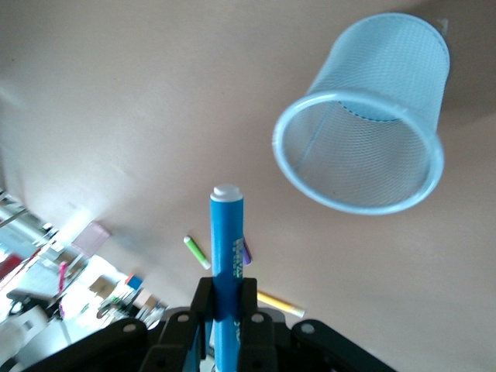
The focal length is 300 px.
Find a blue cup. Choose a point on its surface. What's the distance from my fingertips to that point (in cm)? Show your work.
Where the fingertips would meet: pixel (230, 296), depth ~ 16.4 cm
Blue cup: pixel (364, 131), depth ~ 23.3 cm
Forward = object depth - fingertip depth = 23.3 - 16.4 = 6.9 cm
Right of the fingertips ~ 10.0 cm
Down from the fingertips ~ -10.3 cm
Total distance = sqrt(forward**2 + right**2 + down**2) = sqrt(6.9**2 + 10.0**2 + (-10.3)**2) = 15.9 cm
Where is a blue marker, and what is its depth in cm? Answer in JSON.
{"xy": [227, 248], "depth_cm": 13.5}
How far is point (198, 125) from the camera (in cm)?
36.0
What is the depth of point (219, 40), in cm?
25.8
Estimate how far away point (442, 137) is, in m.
0.231
